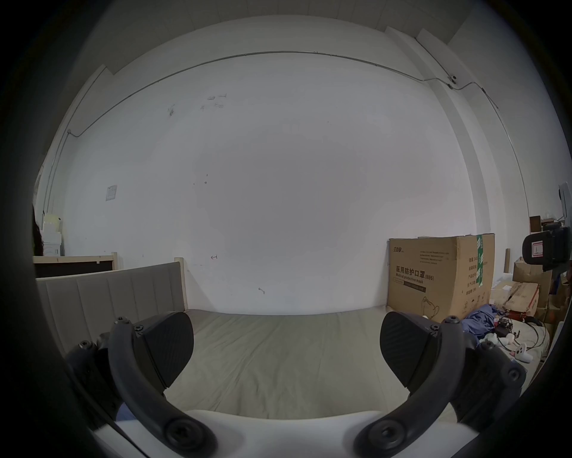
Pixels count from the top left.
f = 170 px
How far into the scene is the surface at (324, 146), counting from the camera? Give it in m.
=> 1.152
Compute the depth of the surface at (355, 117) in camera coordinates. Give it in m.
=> 1.175
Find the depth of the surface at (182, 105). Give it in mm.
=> 1202
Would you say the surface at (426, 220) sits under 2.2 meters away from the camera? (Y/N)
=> Y.
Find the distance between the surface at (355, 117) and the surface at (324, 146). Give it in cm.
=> 46.9
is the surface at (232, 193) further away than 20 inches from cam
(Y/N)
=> Y.
